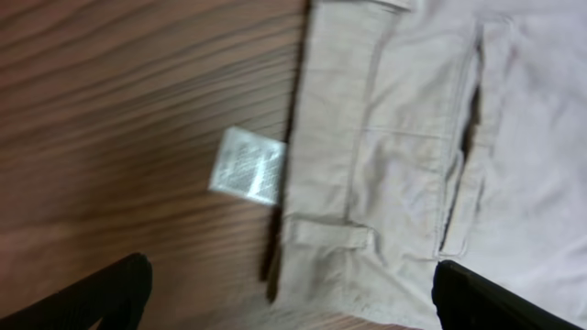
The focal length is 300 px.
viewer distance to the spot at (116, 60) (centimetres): 16
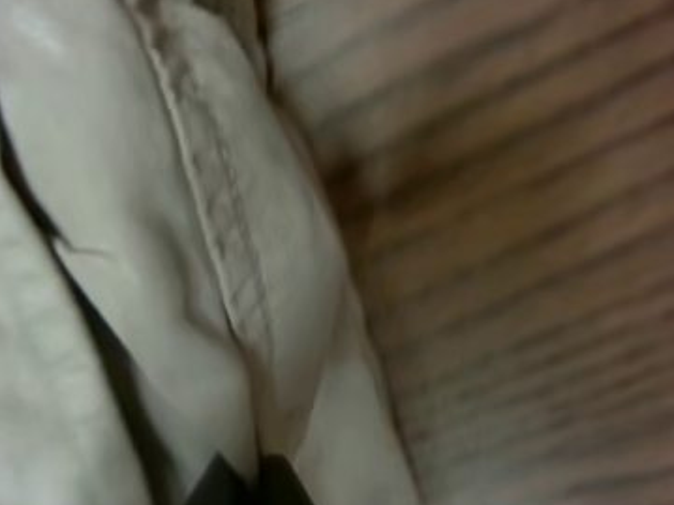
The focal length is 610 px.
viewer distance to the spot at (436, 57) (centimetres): 13
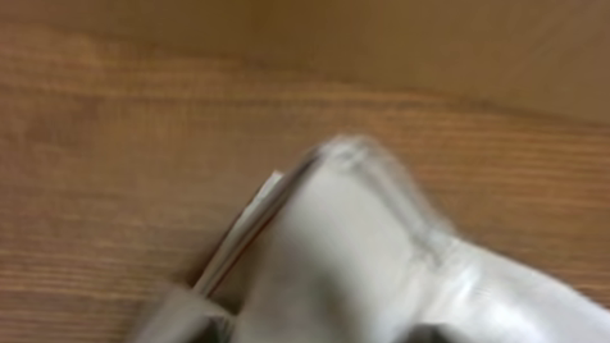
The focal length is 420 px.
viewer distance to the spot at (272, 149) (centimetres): 27
